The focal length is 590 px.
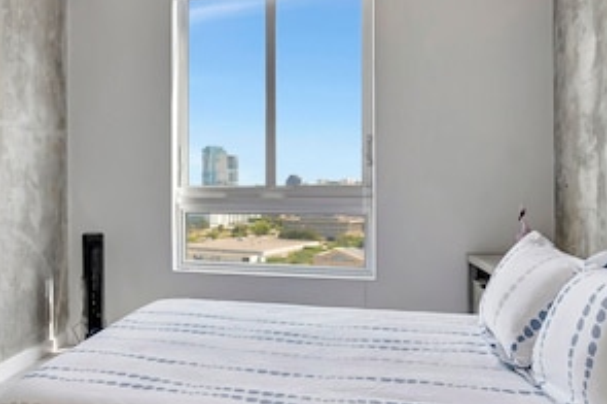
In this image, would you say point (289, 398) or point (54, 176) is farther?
point (54, 176)

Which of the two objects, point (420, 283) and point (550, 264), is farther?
point (420, 283)

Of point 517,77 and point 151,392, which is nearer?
point 151,392

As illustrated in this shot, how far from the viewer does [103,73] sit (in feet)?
12.9

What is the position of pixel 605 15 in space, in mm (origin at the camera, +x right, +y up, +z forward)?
(1313, 839, 2953)

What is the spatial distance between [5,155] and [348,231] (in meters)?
2.18

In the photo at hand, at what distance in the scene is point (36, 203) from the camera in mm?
3560

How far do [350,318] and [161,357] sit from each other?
885 millimetres

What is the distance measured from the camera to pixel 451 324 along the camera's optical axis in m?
2.39

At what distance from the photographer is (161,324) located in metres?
2.14

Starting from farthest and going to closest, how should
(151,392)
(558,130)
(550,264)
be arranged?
(558,130)
(550,264)
(151,392)

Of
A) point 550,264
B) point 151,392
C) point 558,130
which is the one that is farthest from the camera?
point 558,130

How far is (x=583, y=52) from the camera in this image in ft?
10.7

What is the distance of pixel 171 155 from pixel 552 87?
2.31m

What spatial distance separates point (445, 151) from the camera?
3783 millimetres

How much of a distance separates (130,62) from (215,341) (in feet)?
8.33

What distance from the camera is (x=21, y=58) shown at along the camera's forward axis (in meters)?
3.35

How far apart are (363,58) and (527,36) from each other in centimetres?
92

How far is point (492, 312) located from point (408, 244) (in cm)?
164

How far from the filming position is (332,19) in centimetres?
392

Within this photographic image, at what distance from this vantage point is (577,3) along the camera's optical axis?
3.31m

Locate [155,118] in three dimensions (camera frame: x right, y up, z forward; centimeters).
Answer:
(-101, 57, 390)

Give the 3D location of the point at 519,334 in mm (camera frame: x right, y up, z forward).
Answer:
(601, -382, 1888)
